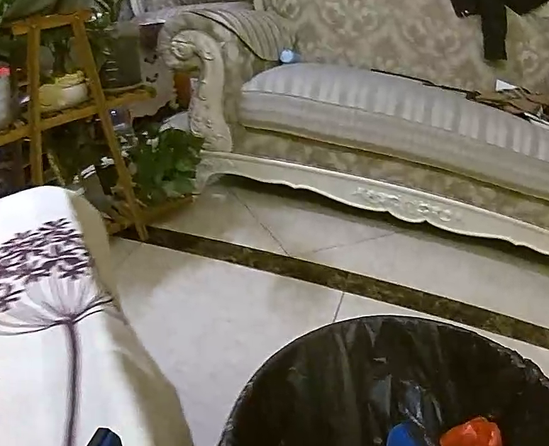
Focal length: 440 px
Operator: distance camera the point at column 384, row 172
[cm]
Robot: 143.1cm
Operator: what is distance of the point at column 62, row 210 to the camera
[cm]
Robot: 32.2cm
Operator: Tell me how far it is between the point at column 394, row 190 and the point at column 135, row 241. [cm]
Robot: 87.8cm
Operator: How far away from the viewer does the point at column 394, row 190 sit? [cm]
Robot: 144.1cm
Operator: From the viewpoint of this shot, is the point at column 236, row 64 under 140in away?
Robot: Yes
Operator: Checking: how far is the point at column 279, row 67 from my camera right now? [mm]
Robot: 1576mm
